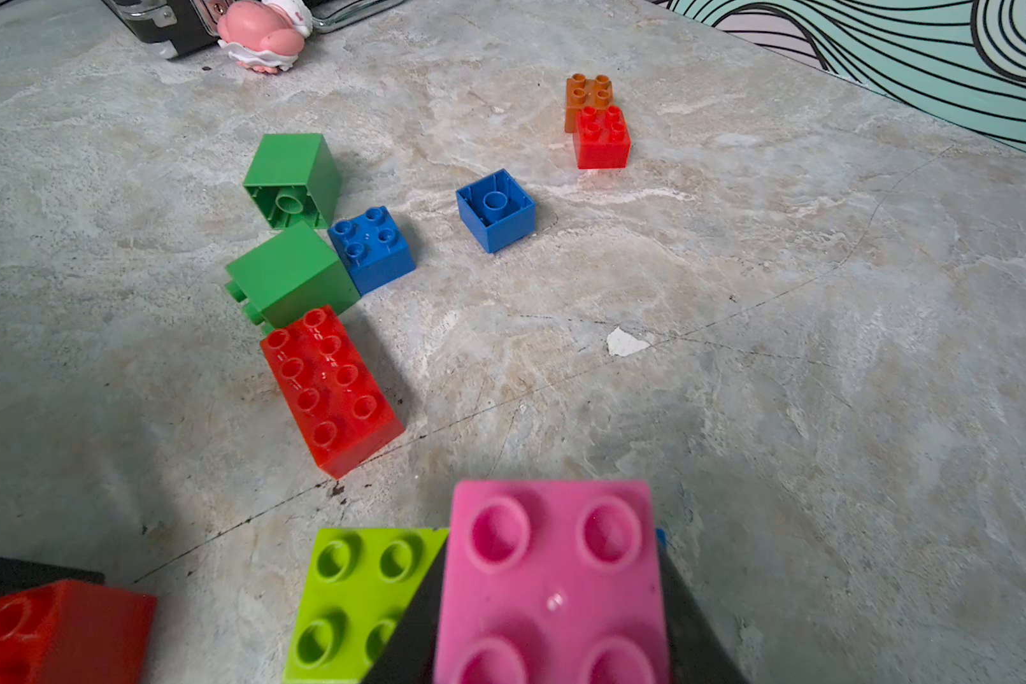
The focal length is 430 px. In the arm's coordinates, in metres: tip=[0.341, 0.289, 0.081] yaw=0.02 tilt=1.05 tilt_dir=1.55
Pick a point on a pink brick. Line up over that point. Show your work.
Pink brick: at (555, 586)
Spot straight below the gripper: (544, 546)
Error right in the image ≈ -0.001 m
Error up in the image ≈ -0.008 m
Image right, in the arm's axes = (cos(yaw), sin(yaw)) = (cos(0.02), sin(0.02)) = (1.000, 0.020)
Image up, in the arm's axes = (-sin(yaw), cos(yaw)) = (-0.020, 1.000)
Move = error right × image right + error up × image up = -0.001 × (1.000, 0.020) + (-0.008) × (-0.020, 1.000) = (-0.001, -0.008) m
New position = tip + move = (0.341, 0.289) + (-0.001, -0.008) = (0.340, 0.281) m
Distance to move = √((-0.001)² + (-0.008)²) = 0.008 m
Lined up already (within 0.02 m)? 0.008 < 0.02, so yes
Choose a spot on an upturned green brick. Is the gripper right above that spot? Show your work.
Upturned green brick: at (292, 179)
Spot straight below the gripper: (544, 546)
Error right in the image ≈ -0.131 m
Error up in the image ≈ 0.166 m
Image right, in the arm's axes = (cos(yaw), sin(yaw)) = (cos(0.02), sin(0.02)) = (1.000, 0.020)
Image up, in the arm's axes = (-sin(yaw), cos(yaw)) = (-0.020, 1.000)
Move = error right × image right + error up × image up = -0.131 × (1.000, 0.020) + 0.166 × (-0.020, 1.000) = (-0.134, 0.163) m
New position = tip + move = (0.341, 0.289) + (-0.134, 0.163) = (0.207, 0.452) m
Distance to move = √((-0.134)² + 0.163²) = 0.211 m
Lined up (within 0.02 m)? 0.211 ≥ 0.02, so no
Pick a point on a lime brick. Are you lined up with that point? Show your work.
Lime brick: at (356, 598)
Spot straight below the gripper: (544, 546)
Error right in the image ≈ -0.047 m
Error up in the image ≈ -0.009 m
Image right, in the arm's axes = (cos(yaw), sin(yaw)) = (cos(0.02), sin(0.02)) = (1.000, 0.020)
Image up, in the arm's axes = (-sin(yaw), cos(yaw)) = (-0.020, 1.000)
Move = error right × image right + error up × image up = -0.047 × (1.000, 0.020) + (-0.009) × (-0.020, 1.000) = (-0.047, -0.010) m
New position = tip + move = (0.341, 0.289) + (-0.047, -0.010) = (0.294, 0.279) m
Distance to move = √((-0.047)² + (-0.010)²) = 0.048 m
Lined up (within 0.02 m)? 0.048 ≥ 0.02, so no
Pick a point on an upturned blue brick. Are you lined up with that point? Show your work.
Upturned blue brick: at (496, 209)
Spot straight below the gripper: (544, 546)
Error right in the image ≈ -0.022 m
Error up in the image ≈ 0.159 m
Image right, in the arm's axes = (cos(yaw), sin(yaw)) = (cos(0.02), sin(0.02)) = (1.000, 0.020)
Image up, in the arm's axes = (-sin(yaw), cos(yaw)) = (-0.020, 1.000)
Move = error right × image right + error up × image up = -0.022 × (1.000, 0.020) + 0.159 × (-0.020, 1.000) = (-0.025, 0.159) m
New position = tip + move = (0.341, 0.289) + (-0.025, 0.159) = (0.316, 0.448) m
Distance to move = √((-0.025)² + 0.159²) = 0.161 m
Lined up (within 0.02 m)? 0.161 ≥ 0.02, so no
